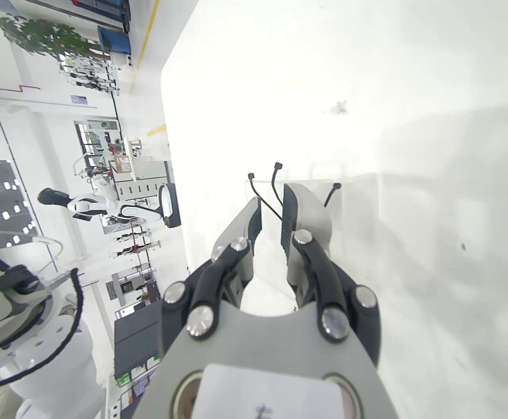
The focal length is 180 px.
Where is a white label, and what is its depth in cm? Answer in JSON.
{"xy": [230, 392], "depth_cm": 4.4}
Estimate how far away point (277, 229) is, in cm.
19.9
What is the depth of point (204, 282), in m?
0.070
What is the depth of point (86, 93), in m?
4.516
